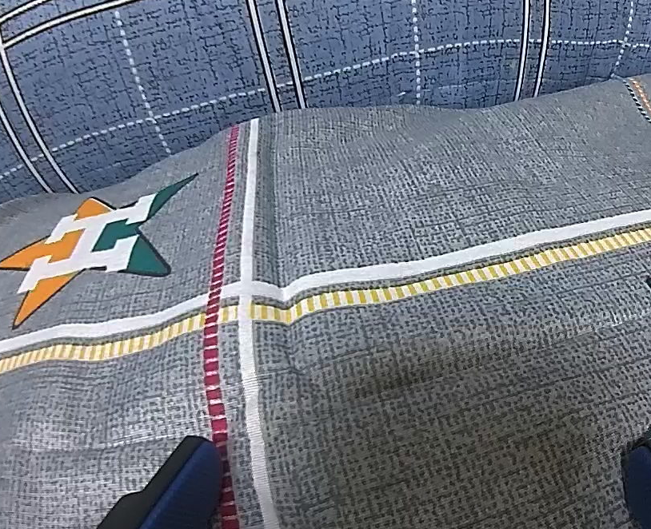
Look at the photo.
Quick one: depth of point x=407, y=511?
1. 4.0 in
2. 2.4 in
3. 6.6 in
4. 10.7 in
1
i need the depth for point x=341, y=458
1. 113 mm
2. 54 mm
1
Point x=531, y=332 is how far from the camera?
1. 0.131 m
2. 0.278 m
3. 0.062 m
1
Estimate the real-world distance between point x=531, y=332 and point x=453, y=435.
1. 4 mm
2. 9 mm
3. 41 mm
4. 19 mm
3
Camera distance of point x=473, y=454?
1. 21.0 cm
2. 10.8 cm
2
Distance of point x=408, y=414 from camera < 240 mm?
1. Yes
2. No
1
